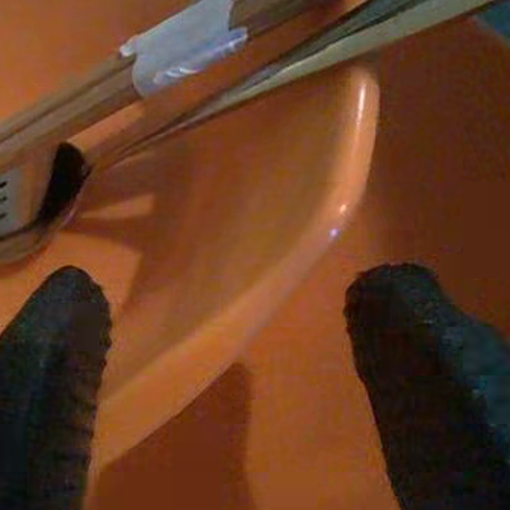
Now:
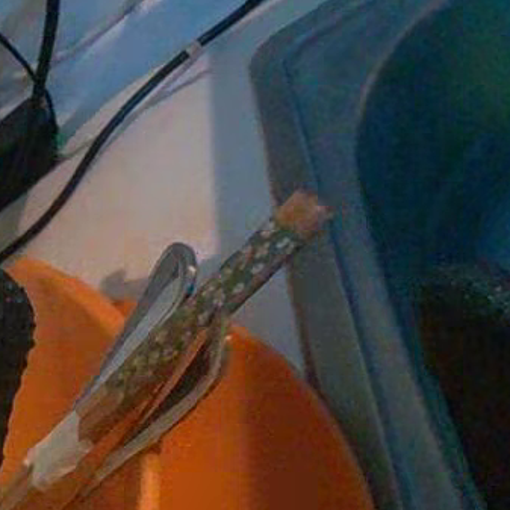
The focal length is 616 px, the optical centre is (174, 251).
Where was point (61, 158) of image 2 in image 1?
out of view
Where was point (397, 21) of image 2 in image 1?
out of view
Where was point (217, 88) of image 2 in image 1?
out of view
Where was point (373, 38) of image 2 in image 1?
out of view
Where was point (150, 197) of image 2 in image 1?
out of view
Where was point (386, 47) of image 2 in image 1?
out of view
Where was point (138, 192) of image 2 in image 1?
out of view
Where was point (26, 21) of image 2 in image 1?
out of view
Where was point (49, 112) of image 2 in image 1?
out of view
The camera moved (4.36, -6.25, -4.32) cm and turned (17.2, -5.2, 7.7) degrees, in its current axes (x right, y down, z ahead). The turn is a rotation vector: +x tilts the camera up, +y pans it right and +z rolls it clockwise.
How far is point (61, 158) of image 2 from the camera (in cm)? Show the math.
Match in image 1: out of view, so can't triangulate
Depth by eye ~ 41.6 cm
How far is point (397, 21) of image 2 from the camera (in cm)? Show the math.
Match in image 1: out of view, so can't triangulate
Depth by eye ~ 29.1 cm
